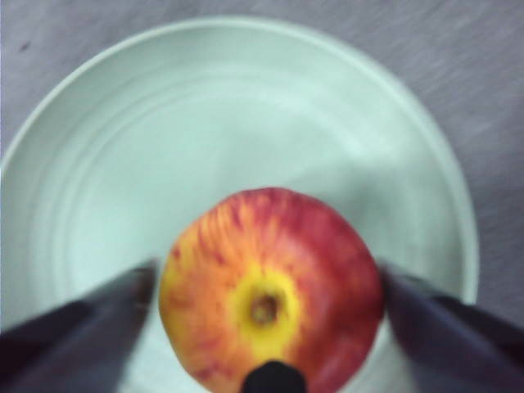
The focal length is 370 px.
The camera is 7.0 inches above the table.
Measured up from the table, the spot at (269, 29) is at 0.7 inches.
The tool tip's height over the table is 1.6 inches.
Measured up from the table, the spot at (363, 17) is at 0.0 inches.
